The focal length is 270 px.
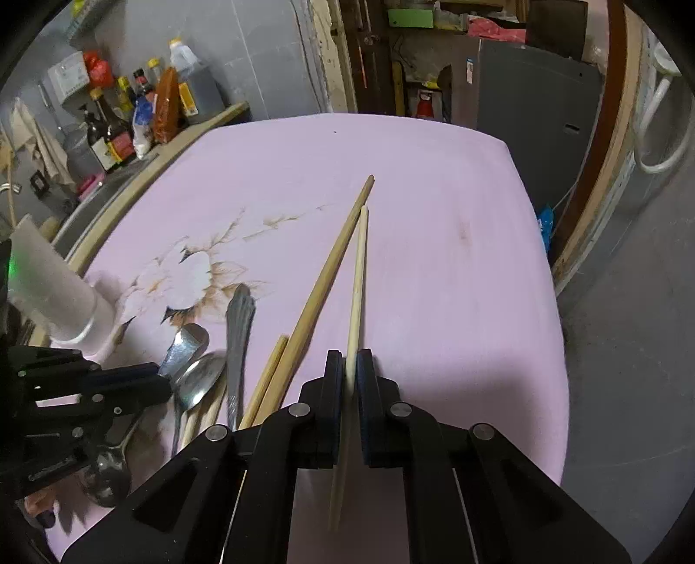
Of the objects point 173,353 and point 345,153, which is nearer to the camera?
point 173,353

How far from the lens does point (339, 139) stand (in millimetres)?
257

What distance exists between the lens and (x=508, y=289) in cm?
13.4

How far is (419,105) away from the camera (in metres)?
1.155

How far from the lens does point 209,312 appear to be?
0.524 feet

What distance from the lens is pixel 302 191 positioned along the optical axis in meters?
0.213

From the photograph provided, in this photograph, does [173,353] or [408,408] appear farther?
[173,353]

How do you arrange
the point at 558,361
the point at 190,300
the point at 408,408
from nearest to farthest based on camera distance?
the point at 408,408
the point at 558,361
the point at 190,300

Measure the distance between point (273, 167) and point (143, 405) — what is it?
23.8cm

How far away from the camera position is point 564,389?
9.5cm

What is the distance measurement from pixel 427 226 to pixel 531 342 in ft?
0.329

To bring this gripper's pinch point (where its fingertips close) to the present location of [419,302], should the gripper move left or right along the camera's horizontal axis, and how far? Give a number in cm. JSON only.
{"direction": "right", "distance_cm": 3.9}

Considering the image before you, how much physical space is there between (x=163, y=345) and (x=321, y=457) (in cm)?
14.4

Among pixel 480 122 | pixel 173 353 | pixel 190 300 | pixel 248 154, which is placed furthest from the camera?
pixel 480 122

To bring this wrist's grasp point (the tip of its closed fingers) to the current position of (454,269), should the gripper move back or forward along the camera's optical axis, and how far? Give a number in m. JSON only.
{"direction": "forward", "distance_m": 0.019}

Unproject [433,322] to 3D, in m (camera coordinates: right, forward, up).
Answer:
(0.046, 0.132, -0.017)

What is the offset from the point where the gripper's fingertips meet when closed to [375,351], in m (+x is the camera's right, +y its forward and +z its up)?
(0.014, -0.001, 0.006)

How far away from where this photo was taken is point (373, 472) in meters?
0.096

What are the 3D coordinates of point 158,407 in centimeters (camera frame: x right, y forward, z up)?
(-11.7, 12.6, -7.4)

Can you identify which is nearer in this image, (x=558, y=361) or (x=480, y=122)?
(x=558, y=361)

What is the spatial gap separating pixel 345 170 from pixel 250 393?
0.193 m

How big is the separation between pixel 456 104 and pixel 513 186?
1104 mm

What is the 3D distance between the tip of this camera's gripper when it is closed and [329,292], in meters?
0.044

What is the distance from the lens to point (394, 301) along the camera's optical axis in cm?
14.3

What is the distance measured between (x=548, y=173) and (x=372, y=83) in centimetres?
78.7

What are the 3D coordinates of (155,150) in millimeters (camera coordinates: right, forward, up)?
(-456, 458, 337)

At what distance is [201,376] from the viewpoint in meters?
0.128
